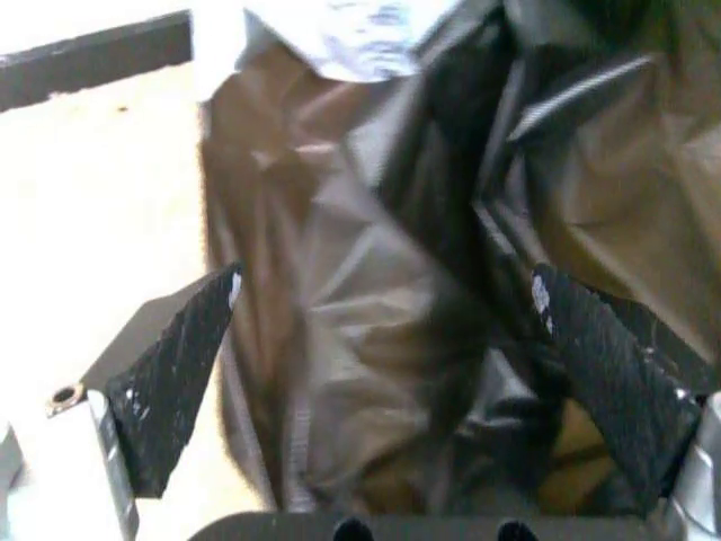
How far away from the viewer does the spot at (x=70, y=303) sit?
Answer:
383 mm
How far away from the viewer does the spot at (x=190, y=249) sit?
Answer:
395 mm
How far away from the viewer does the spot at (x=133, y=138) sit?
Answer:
417 mm
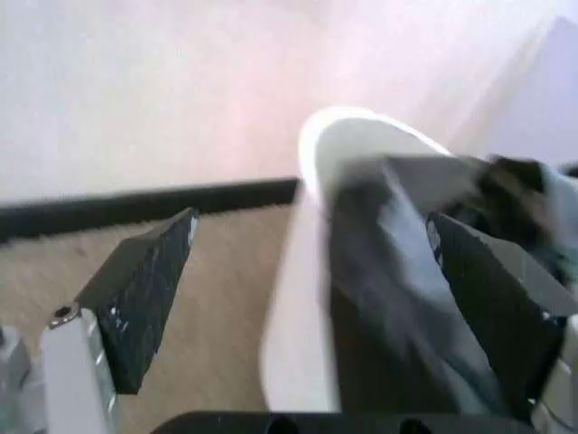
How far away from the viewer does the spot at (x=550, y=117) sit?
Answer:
774 mm
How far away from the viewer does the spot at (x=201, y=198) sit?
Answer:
549 mm
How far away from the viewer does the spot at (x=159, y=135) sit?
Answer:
447 mm
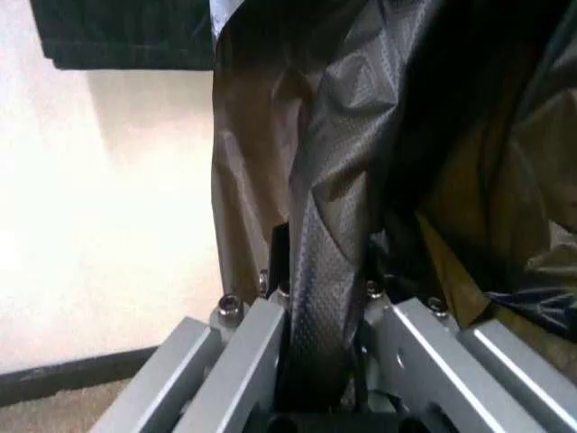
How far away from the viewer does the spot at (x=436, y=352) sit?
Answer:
70 mm
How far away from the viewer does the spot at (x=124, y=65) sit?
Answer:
220 mm
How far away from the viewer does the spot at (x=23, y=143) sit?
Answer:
269 mm
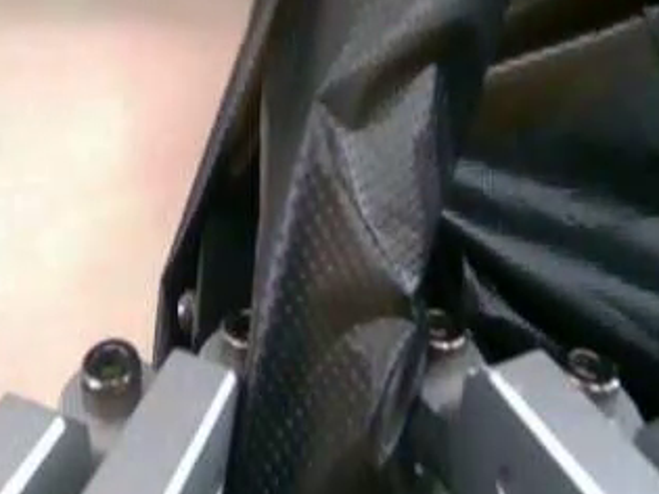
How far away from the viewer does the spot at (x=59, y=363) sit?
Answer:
419 mm
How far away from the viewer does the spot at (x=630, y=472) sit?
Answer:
77 mm
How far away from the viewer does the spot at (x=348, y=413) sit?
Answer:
89 mm
